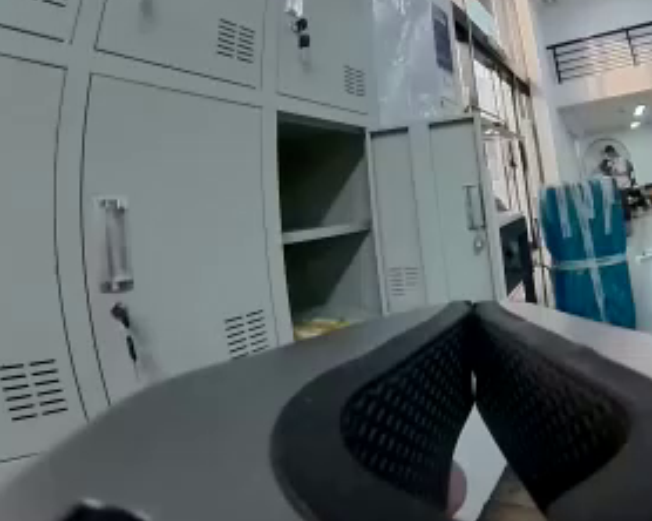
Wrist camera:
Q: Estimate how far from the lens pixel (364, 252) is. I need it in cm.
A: About 86.3 cm.
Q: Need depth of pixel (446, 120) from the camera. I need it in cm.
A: 65.3 cm.
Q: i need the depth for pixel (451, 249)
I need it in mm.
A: It's about 708 mm away.
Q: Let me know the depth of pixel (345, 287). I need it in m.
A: It's 0.931 m away.
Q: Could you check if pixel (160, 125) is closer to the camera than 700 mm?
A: Yes.
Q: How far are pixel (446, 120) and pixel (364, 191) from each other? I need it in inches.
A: The distance is about 10.3 in.
